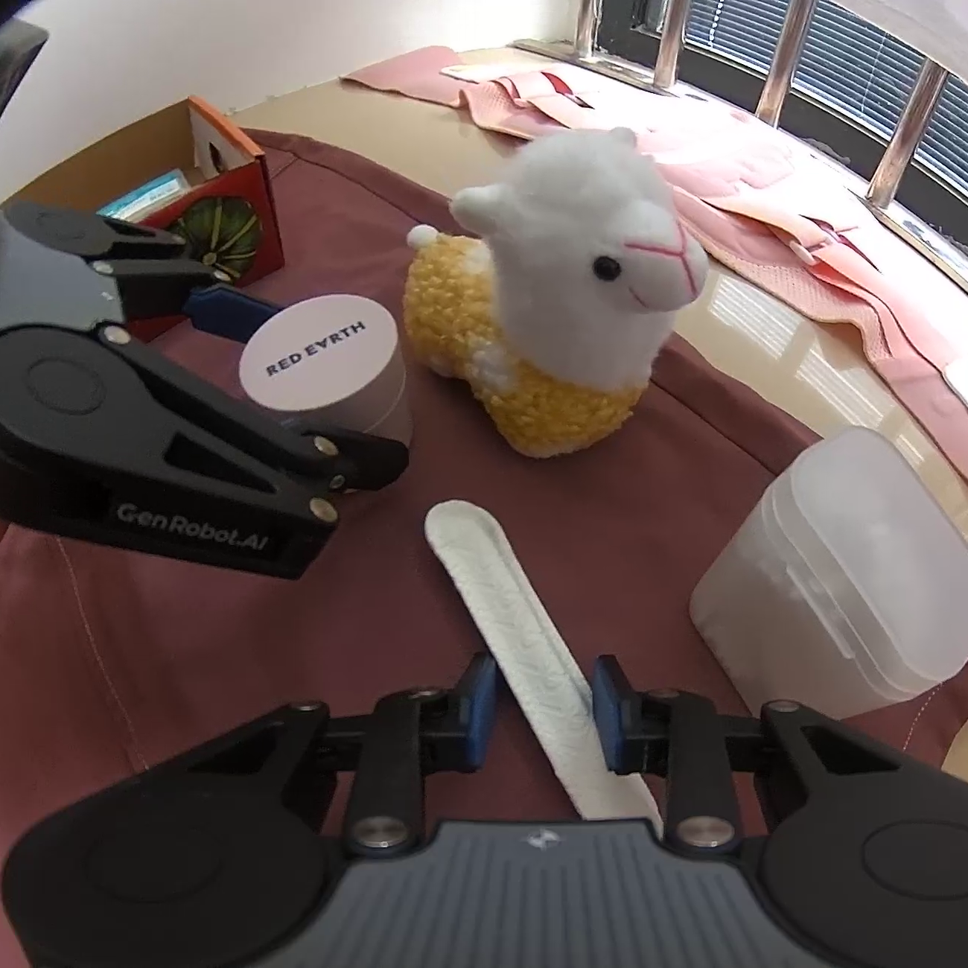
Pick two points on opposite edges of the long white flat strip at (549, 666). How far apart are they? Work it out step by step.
Real size ≈ 1.9 cm
Endpoints: (510, 688), (571, 654)
Apparent size = √((571 − 510)² + (688 − 654)²) = 70 px
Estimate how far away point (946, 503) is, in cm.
22.0
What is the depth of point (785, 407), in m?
0.23
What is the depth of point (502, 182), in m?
0.12
